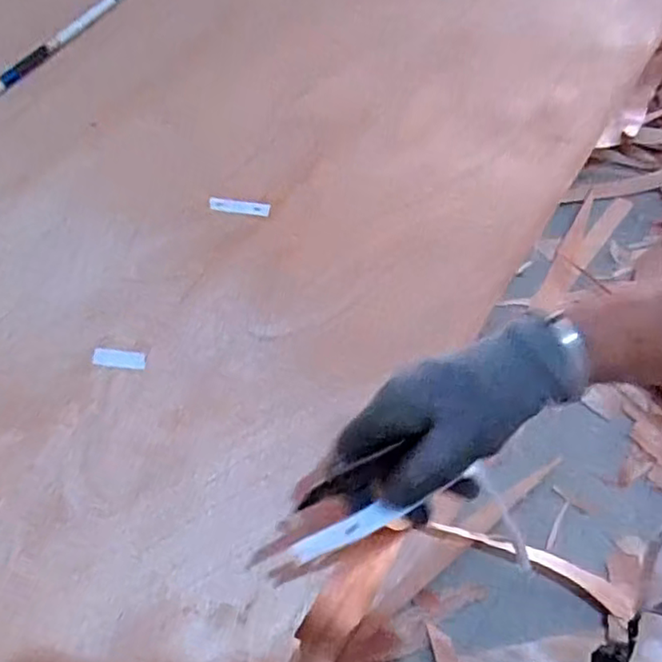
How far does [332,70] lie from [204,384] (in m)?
0.41

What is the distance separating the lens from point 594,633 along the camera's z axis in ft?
3.64

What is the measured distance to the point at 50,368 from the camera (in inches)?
18.55

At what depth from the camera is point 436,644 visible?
1115 mm

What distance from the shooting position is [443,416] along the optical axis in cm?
33.6

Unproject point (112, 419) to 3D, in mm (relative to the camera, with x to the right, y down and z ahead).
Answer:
(-153, 62, 447)

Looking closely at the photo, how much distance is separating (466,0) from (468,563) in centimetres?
92.5

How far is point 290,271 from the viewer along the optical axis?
509 mm

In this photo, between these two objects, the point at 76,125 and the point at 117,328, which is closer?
the point at 117,328

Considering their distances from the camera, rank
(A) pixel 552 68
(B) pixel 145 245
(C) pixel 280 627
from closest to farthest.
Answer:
(C) pixel 280 627, (B) pixel 145 245, (A) pixel 552 68

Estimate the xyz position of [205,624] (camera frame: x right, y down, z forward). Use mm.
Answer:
(-75, 175, 379)

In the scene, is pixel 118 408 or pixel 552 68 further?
pixel 552 68

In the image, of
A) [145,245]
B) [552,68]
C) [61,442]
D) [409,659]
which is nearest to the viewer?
[61,442]

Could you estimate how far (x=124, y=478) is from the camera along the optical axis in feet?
1.39

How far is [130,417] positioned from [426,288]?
0.810 ft

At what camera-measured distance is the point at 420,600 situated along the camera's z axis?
1150mm

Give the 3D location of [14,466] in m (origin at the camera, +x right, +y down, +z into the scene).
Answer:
(-0.210, 0.090, 0.424)

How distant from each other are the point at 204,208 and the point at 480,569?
2.987 feet

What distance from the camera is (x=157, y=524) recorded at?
16.05 inches

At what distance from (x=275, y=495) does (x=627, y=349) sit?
0.23 m

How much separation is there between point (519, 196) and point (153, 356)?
0.34 metres

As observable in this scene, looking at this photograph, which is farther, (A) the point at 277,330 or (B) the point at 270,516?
(A) the point at 277,330

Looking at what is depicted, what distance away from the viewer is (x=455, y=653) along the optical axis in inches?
43.58
